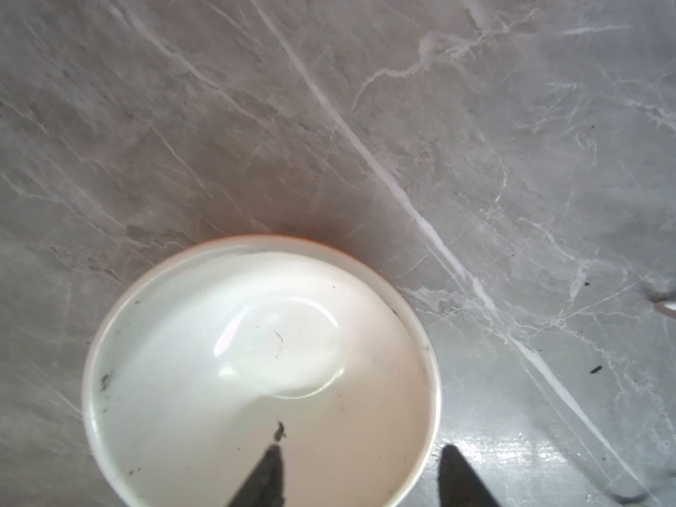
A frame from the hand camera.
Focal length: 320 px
Should the TCP slide left or right to align with the round orange-edged white bowl at (258, 318)? Format: JSON
=> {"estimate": "left"}
In gripper-forward terms, how far away is the round orange-edged white bowl at (258, 318) from the tips, in mm? Format: JSON
=> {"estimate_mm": 61}
In the camera on the hand, the round orange-edged white bowl at (258, 318) is how much up or down from the gripper center line, in mm? Format: JSON Count down as positive.
=> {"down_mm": -9}
